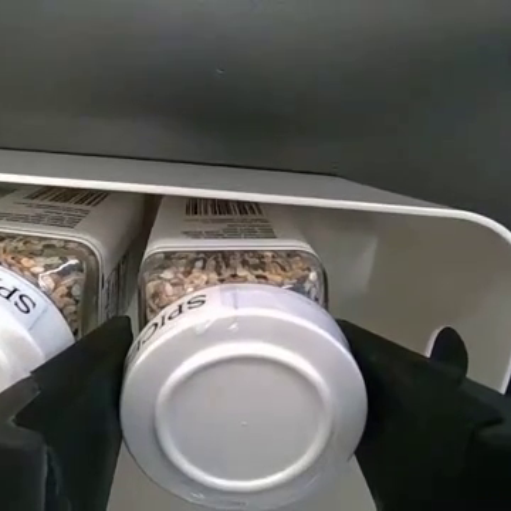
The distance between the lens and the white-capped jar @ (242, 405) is 7.9 cm.
